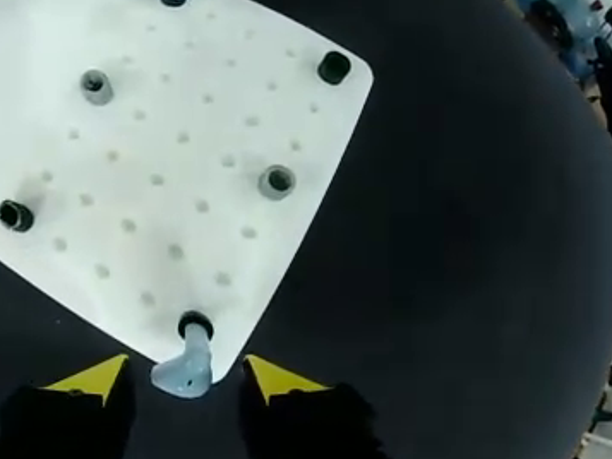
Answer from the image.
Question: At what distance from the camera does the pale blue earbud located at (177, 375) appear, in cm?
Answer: Close to 9.2 cm.

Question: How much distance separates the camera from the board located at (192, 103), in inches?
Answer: The depth is 5.4 in.

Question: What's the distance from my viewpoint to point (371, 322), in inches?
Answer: About 6.1 in from the camera.

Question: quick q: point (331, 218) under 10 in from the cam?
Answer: yes

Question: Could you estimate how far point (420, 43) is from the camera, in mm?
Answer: Close to 185 mm.

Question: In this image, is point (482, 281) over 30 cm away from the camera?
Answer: no

